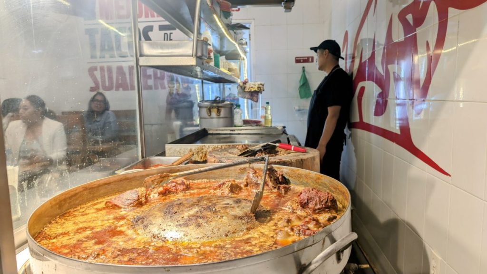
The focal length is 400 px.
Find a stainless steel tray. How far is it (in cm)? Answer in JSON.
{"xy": [149, 163], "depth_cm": 191.2}
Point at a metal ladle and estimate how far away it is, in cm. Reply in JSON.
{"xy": [179, 175], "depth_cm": 131.4}
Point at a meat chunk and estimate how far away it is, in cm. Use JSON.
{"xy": [270, 179], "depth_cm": 137.0}
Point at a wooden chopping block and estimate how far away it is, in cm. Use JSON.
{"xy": [280, 160], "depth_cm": 157.0}
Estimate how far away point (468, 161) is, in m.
1.322
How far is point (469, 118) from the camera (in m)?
1.322
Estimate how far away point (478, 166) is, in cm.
127.0
